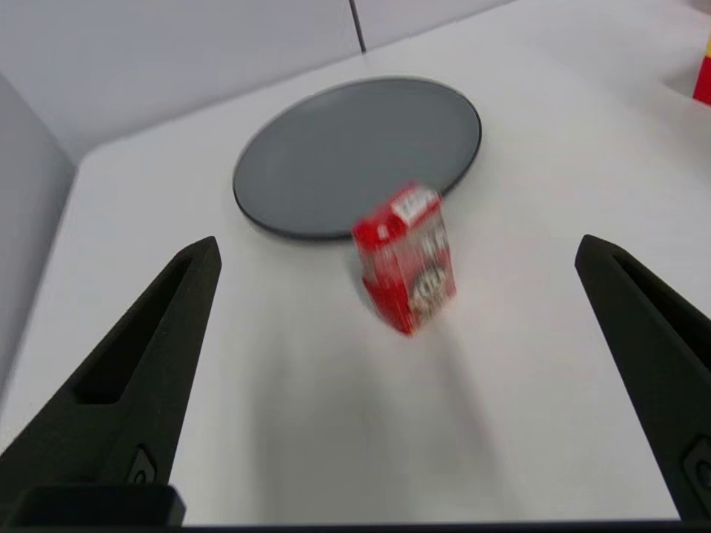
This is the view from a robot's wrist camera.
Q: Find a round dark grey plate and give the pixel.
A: (346, 148)
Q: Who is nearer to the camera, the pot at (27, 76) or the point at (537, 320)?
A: Not in frame.
